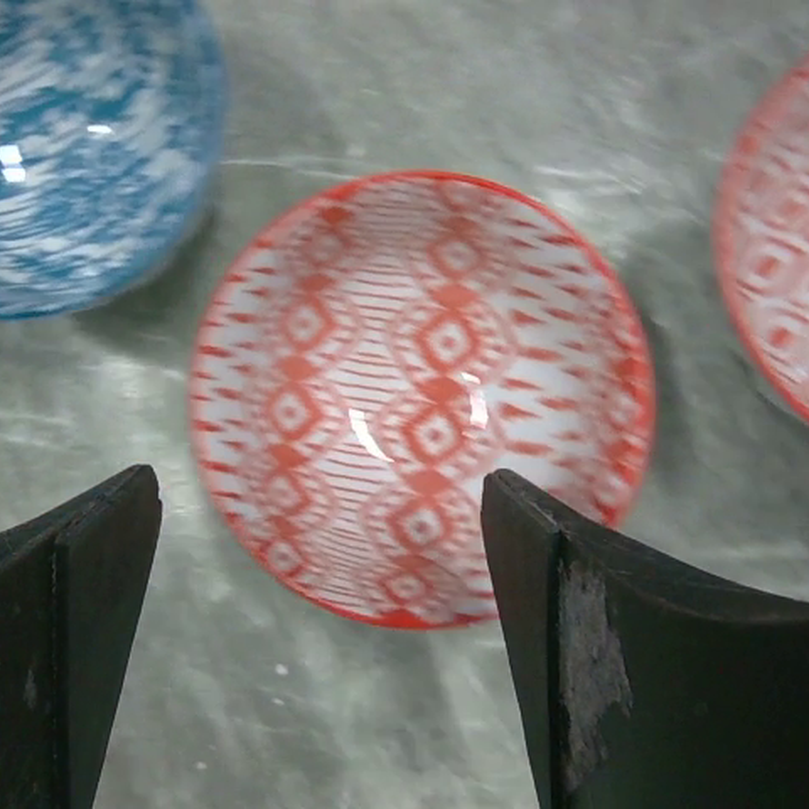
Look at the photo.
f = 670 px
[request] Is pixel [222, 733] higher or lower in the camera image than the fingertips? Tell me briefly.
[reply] In the camera image, pixel [222, 733] appears lower than the fingertips.
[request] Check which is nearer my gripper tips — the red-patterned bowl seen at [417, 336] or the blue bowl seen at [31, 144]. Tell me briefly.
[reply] My pick is the red-patterned bowl.
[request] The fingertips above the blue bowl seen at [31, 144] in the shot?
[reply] No.
